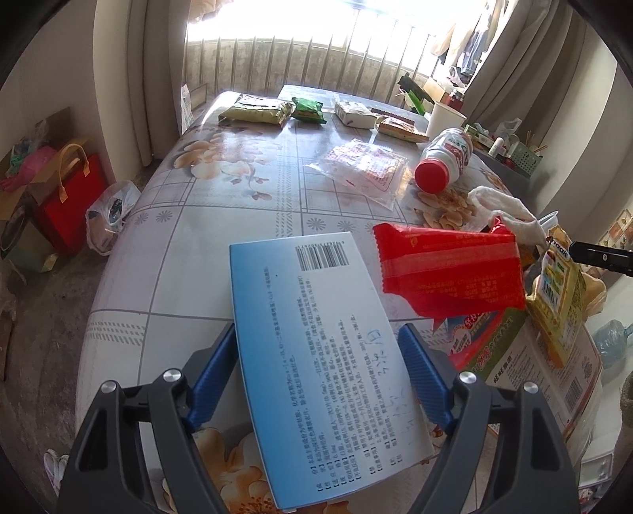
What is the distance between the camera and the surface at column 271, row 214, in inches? about 7.4 inches
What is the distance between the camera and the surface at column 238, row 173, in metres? about 0.215 metres
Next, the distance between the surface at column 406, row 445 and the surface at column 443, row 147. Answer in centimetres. about 30.4 centimetres
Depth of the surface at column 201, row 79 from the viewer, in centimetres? about 144.5 centimetres
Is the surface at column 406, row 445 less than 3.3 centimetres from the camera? no
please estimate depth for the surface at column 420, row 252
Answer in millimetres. about 125 millimetres
